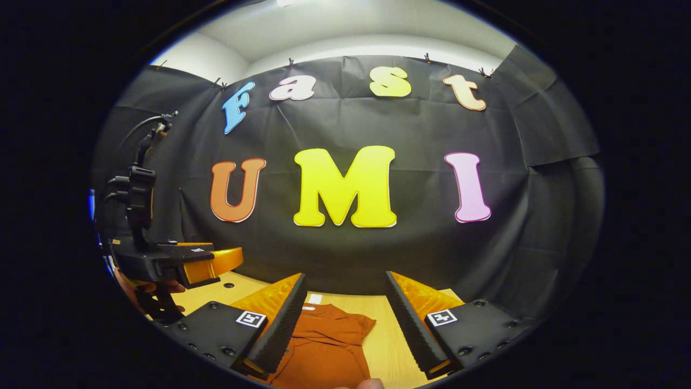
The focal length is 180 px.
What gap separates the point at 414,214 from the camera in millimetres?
542

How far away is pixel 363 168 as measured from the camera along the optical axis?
22.73 inches

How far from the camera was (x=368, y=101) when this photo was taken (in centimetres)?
63.3

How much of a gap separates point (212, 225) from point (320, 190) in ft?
1.893

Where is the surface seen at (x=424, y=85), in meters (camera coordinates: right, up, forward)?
(0.384, 0.637, 0.604)

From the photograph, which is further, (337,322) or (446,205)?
(446,205)

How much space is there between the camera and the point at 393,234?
548 millimetres

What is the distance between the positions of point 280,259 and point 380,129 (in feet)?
2.251

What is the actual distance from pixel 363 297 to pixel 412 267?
0.807 ft

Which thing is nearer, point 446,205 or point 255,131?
point 446,205

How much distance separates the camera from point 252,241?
0.615m

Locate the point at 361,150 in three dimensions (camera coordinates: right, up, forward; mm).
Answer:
(55, 196, 587)

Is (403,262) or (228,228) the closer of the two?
(403,262)

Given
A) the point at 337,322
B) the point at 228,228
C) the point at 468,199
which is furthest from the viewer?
the point at 228,228

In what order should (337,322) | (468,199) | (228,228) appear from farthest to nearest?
(228,228), (468,199), (337,322)

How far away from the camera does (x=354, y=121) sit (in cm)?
62.0

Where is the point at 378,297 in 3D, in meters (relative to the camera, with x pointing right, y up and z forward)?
(0.131, -0.454, 0.591)

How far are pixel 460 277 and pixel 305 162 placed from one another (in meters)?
0.828

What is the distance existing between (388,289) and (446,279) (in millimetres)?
637

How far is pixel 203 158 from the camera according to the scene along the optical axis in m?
0.670

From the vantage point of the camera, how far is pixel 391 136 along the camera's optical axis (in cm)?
59.0

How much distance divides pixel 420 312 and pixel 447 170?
0.602 m

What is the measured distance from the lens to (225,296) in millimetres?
462
